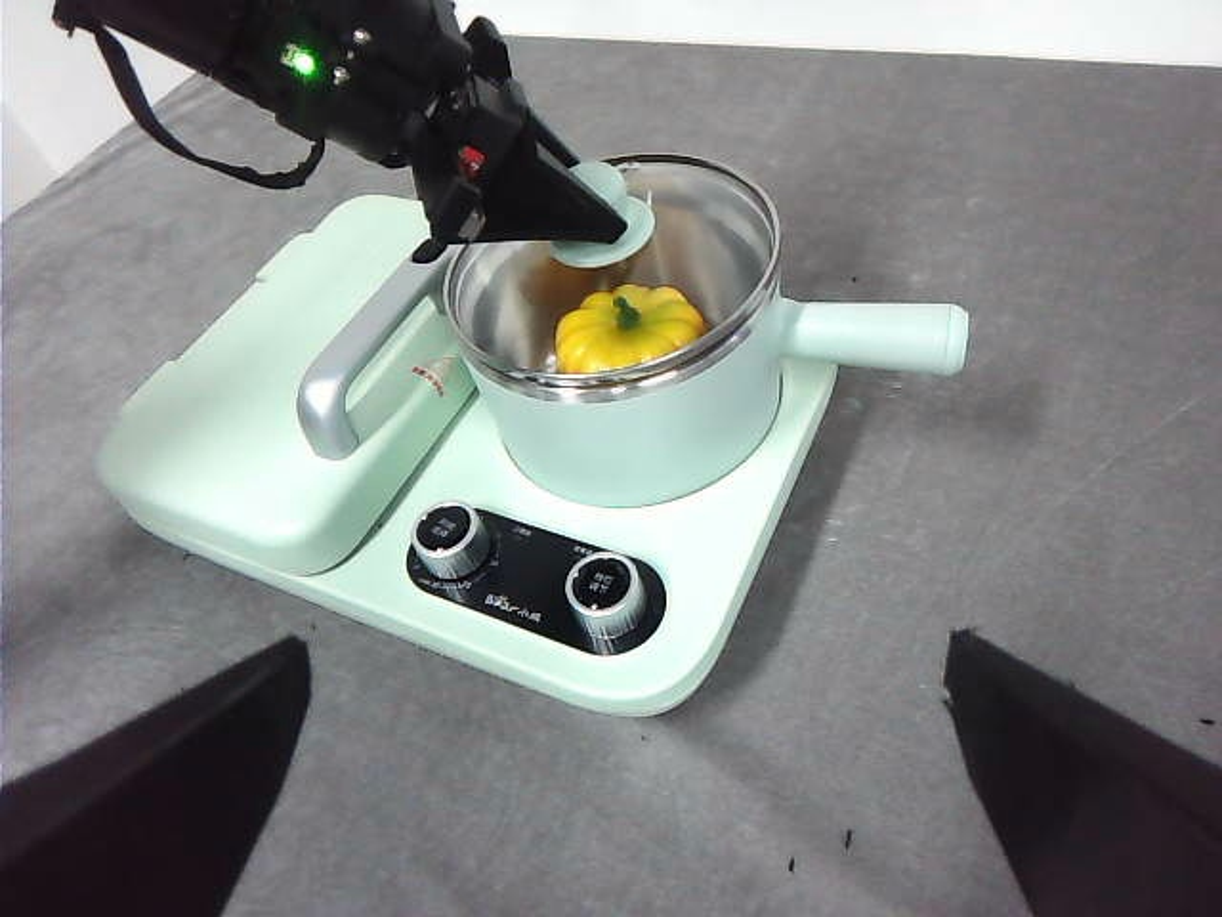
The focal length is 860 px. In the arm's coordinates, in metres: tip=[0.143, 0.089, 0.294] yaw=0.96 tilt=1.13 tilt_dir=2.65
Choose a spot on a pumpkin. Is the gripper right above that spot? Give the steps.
Pumpkin: pixel (629, 331)
Going straight down, the gripper lands: below the image
Gap right in the image ≈ -0.036 m
Gap up in the image ≈ 0.273 m
Image right, in the arm's axes = (cos(yaw), sin(yaw)) = (cos(0.96), sin(0.96)) = (0.574, 0.819)
Image up, in the arm's axes = (-sin(yaw), cos(yaw)) = (-0.819, 0.574)
Move = gap right × image right + gap up × image up = -0.036 × (0.574, 0.819) + 0.273 × (-0.819, 0.574) = (-0.244, 0.127) m
New position = tip + move = (0.143, 0.089) + (-0.244, 0.127) = (-0.101, 0.216) m
Length of the move = √((-0.244)² + 0.127²) = 0.275 m
Lined up (within 0.02 m)? 0.275 ≥ 0.02, so no
